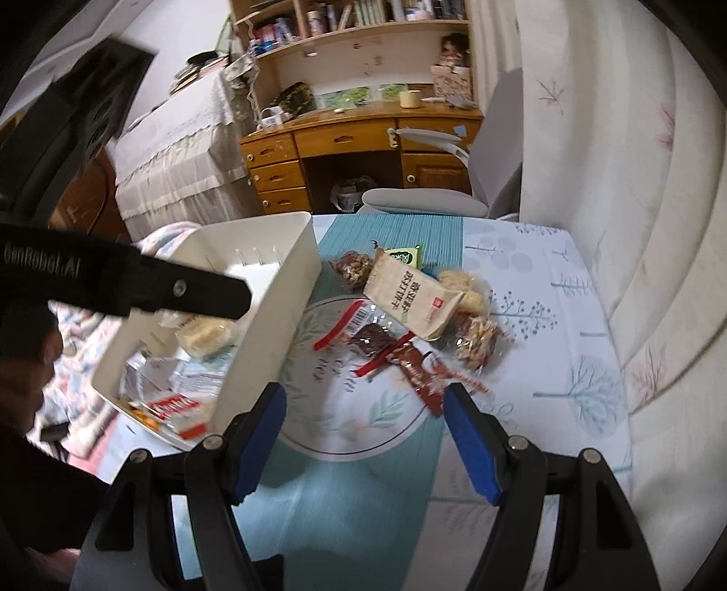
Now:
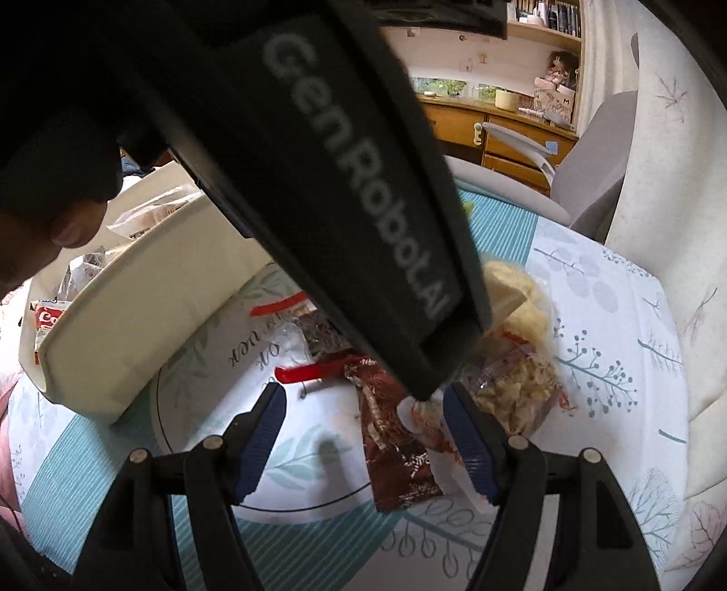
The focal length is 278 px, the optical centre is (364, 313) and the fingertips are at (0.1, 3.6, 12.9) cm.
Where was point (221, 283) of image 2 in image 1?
[285, 337]
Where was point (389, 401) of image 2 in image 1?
[417, 363]
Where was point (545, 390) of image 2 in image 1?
[489, 332]
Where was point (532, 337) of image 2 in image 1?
[474, 309]
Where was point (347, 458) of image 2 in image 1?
[408, 399]
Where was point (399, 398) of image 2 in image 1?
[421, 359]
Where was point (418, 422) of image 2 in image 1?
[435, 369]
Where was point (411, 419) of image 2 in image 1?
[431, 368]
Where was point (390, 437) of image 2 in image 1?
[425, 379]
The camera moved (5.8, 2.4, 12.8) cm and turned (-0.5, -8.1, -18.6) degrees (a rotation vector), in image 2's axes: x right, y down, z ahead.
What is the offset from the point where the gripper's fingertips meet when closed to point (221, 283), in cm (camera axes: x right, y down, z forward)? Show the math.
Same point in image 1: (285, 337)
Lens distortion: too large to triangulate
Estimated depth ≈ 18.8 cm
Right of the camera ≈ -10.7 cm
Down from the camera ≈ -2.2 cm
Offset = (right, down, depth) - fingertips = (-10.7, -2.2, 18.8) - (0.1, 3.6, 12.9) = (-10.8, -5.8, 5.9) cm
Between the fingers? no
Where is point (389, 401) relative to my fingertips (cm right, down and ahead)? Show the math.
Same point in image 1: (417, 363)
Lens distortion: small
Corrected for the turn = (417, 363) rotated by (0.5, 8.1, 18.6) degrees = (439, 383)
Shift in x = 439 - 389 = 50 px
Pixels from centre = 439 - 364 = 75 px
Depth = (focal length * move right - pixels from centre * move ahead) / shift = (278 * 5.8 - 75 * 12.8) / 50 = (1612.4 - 960) / 50 = 652.4 / 50 = 13.0 cm
Right of the camera = (x - centre x) * depth / focal length = (389 - 364) * 13.0 / 278 = 1.2 cm
Down from the camera = (y - centre y) * depth / focal length = (401 - 313) * 13.0 / 278 = 4.1 cm
Offset = (right, down, depth) - fingertips = (1.2, 4.1, 13.0) - (0.1, 3.6, 12.9) = (1.1, 0.5, 0.1) cm
Between the fingers? yes
